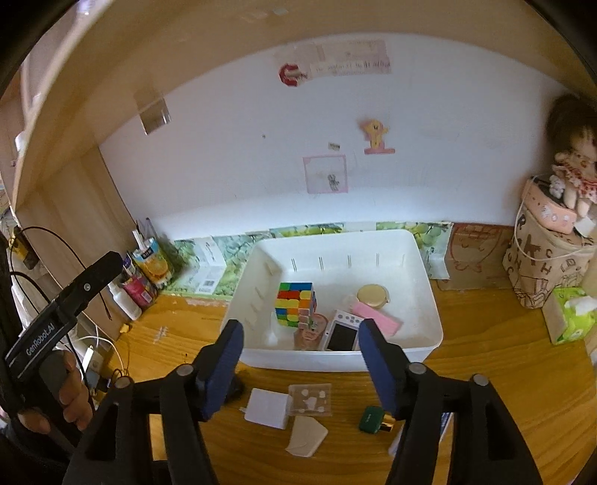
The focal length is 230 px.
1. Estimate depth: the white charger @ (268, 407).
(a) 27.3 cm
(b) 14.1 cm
a
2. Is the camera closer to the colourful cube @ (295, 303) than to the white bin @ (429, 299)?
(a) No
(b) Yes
a
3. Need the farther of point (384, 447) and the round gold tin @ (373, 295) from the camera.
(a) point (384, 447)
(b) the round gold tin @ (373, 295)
b
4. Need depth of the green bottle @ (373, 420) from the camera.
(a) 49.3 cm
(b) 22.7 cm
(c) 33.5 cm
b
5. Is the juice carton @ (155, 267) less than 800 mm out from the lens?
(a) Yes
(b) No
a
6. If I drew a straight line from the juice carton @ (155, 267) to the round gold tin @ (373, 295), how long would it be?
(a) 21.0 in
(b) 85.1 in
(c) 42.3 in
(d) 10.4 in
a
